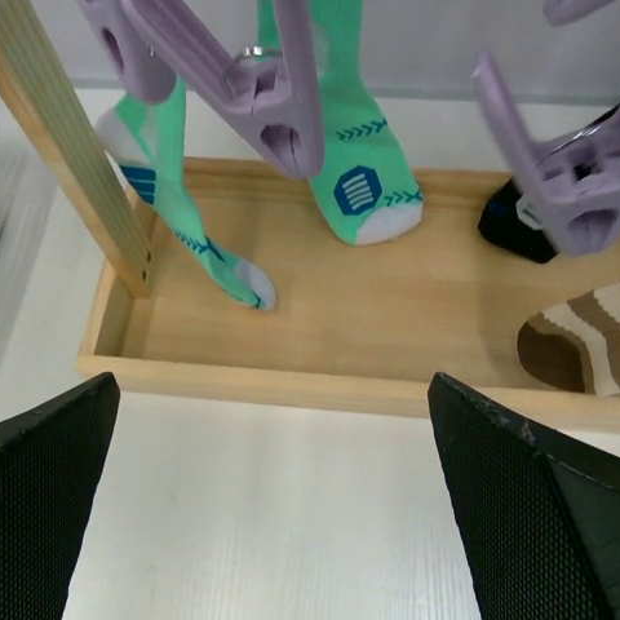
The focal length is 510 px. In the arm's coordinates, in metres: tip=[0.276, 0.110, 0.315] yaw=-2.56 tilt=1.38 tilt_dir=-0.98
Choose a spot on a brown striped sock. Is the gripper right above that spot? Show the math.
Brown striped sock: at (615, 323)
Spot straight below the gripper: (297, 516)
Gap right in the image ≈ 0.201 m
Gap up in the image ≈ 0.089 m
Image right, in the arm's axes = (cos(yaw), sin(yaw)) = (cos(-2.56), sin(-2.56)) = (-0.836, -0.549)
Image up, in the arm's axes = (-sin(yaw), cos(yaw)) = (0.549, -0.836)
Move = gap right * image right + gap up * image up = 0.201 * (-0.836, -0.549) + 0.089 * (0.549, -0.836) = (-0.119, -0.185) m
New position = tip + move = (0.276, 0.110) + (-0.119, -0.185) = (0.157, -0.075) m
Distance to move = sqrt((-0.119)^2 + (-0.185)^2) = 0.220 m
Lined up (within 0.02 m)? 0.220 >= 0.02, so no
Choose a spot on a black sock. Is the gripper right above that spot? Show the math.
Black sock: at (506, 229)
Spot straight below the gripper: (297, 516)
Gap right in the image ≈ 0.205 m
Gap up in the image ≈ 0.248 m
Image right, in the arm's axes = (cos(yaw), sin(yaw)) = (cos(-2.56), sin(-2.56)) = (-0.836, -0.549)
Image up, in the arm's axes = (-sin(yaw), cos(yaw)) = (0.549, -0.836)
Move = gap right * image right + gap up * image up = 0.205 * (-0.836, -0.549) + 0.248 * (0.549, -0.836) = (-0.035, -0.320) m
New position = tip + move = (0.276, 0.110) + (-0.035, -0.320) = (0.241, -0.210) m
Distance to move = sqrt((-0.035)^2 + (-0.320)^2) = 0.322 m
Lined up (within 0.02 m)? 0.322 >= 0.02, so no
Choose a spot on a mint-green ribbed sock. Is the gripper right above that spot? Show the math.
Mint-green ribbed sock: at (366, 190)
Spot straight below the gripper: (297, 516)
Gap right in the image ≈ 0.071 m
Gap up in the image ≈ 0.281 m
Image right, in the arm's axes = (cos(yaw), sin(yaw)) = (cos(-2.56), sin(-2.56)) = (-0.836, -0.549)
Image up, in the arm's axes = (-sin(yaw), cos(yaw)) = (0.549, -0.836)
Move = gap right * image right + gap up * image up = 0.071 * (-0.836, -0.549) + 0.281 * (0.549, -0.836) = (0.095, -0.274) m
New position = tip + move = (0.276, 0.110) + (0.095, -0.274) = (0.371, -0.164) m
Distance to move = sqrt(0.095^2 + (-0.274)^2) = 0.290 m
Lined up (within 0.02 m)? 0.290 >= 0.02, so no
